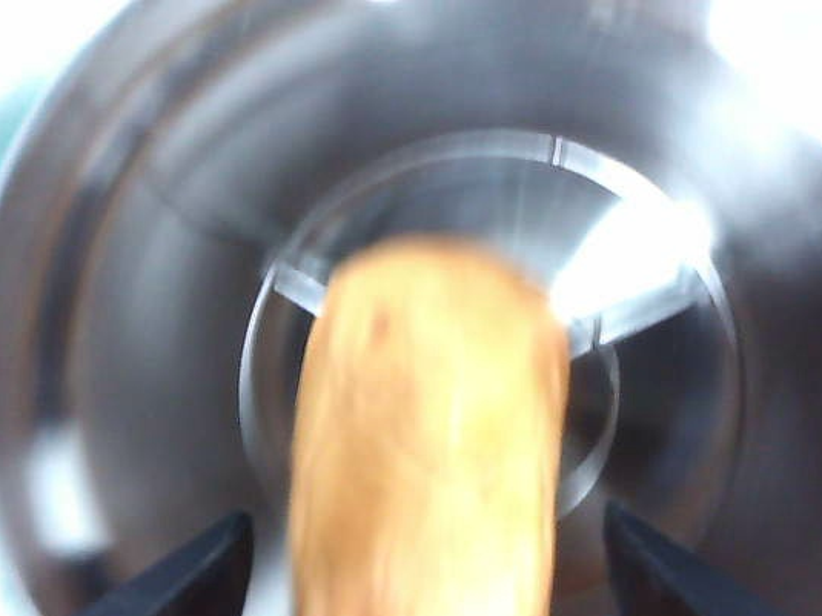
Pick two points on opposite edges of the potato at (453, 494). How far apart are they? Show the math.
Real size: about 4.3 cm
Edge pixels: (291, 481), (556, 503)
Apparent size = sqrt((556 - 291)^2 + (503 - 481)^2) = 266 px
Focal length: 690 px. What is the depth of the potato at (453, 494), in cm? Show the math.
Distance = focal length * real size / apparent size = 690 * 4.3 / 266 = 11.2 cm
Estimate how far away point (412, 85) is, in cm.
17.1
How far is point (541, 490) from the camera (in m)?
0.108
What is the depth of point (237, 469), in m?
0.184
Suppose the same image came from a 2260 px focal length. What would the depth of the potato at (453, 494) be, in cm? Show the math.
Distance = focal length * real size / apparent size = 2260 * 4.3 / 266 = 36.5 cm
